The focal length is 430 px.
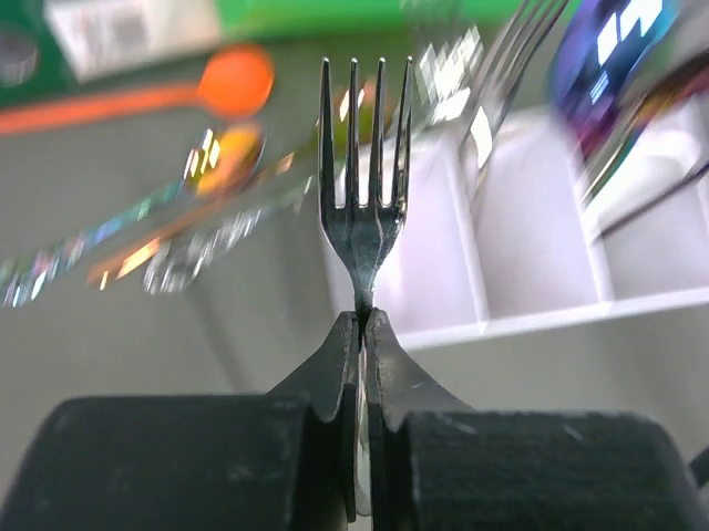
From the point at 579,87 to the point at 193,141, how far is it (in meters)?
0.21

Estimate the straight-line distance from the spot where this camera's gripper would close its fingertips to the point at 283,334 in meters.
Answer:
0.12

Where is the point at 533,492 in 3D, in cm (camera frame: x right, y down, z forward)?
(1.2, 1.6, 2.9)

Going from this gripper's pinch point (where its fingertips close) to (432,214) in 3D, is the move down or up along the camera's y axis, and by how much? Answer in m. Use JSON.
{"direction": "up", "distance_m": 0.047}

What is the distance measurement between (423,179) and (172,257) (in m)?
0.15

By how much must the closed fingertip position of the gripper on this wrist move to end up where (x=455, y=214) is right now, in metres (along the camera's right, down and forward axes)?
(0.047, -0.045, 0.066)

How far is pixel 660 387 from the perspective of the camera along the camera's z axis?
1.117ft

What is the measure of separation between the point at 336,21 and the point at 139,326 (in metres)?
0.19

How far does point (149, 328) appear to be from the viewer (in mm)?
242

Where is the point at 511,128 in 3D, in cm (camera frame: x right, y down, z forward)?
(7.3, -6.7, 20.8)

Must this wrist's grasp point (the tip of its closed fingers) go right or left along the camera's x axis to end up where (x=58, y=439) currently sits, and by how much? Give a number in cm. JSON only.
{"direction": "left", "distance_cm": 2.4}

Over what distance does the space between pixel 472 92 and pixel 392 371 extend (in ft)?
0.54

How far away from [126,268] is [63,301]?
0.117 ft

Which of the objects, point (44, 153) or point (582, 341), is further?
point (582, 341)

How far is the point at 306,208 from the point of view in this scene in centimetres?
27.8

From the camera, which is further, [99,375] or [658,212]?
[99,375]

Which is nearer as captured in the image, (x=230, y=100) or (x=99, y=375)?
(x=99, y=375)

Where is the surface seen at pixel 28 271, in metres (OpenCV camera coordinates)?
(-0.178, 0.003, 0.229)

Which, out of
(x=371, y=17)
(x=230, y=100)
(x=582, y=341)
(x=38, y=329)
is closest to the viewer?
(x=371, y=17)

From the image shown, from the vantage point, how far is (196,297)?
252mm

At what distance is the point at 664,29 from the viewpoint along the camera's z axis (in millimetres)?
153

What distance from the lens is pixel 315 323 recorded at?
0.884ft

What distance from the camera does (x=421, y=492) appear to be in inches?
1.20

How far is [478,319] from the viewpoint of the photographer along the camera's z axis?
0.20 m

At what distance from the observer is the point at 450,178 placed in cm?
21.5

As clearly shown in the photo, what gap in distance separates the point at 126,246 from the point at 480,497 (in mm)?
259

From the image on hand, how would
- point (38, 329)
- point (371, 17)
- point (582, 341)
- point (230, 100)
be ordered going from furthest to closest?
point (582, 341) > point (230, 100) > point (38, 329) > point (371, 17)
